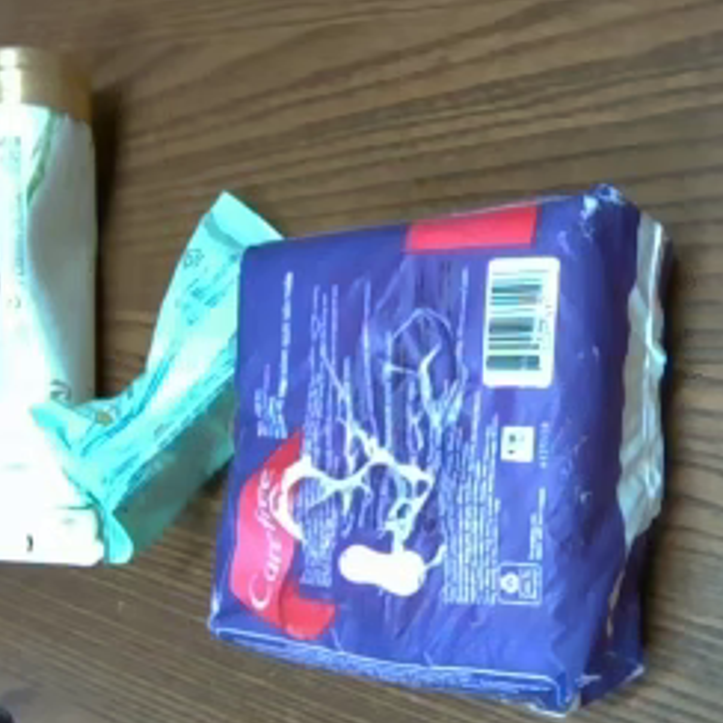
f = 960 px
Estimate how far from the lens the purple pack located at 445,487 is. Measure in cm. 24.6 cm
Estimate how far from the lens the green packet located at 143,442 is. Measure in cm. 33.3 cm
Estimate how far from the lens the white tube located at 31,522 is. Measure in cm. 35.5 cm
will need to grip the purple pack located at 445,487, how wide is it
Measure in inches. 4.9 in
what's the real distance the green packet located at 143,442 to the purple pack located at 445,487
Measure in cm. 14.0 cm
